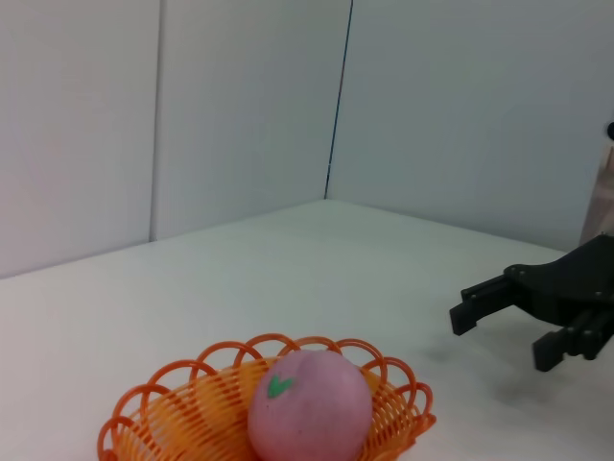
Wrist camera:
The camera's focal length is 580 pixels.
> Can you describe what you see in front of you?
There is an orange woven basket with a looped rim on a white surface, holding a pink, peach-like fruit with a green mark. Pale, plain panels stand behind the surface. Dark gripper fingers reach in from the right side.
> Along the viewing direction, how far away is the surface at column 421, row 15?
81.3 cm from the camera.
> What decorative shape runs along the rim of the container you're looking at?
The rim is edged with a row of open, overlapping loops.
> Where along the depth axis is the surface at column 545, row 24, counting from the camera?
I'd estimate 74.9 cm.
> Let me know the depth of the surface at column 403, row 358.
It's 42.8 cm away.
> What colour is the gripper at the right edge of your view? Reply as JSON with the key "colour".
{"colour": "black"}
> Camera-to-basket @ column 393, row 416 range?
Roughly 31.3 cm.
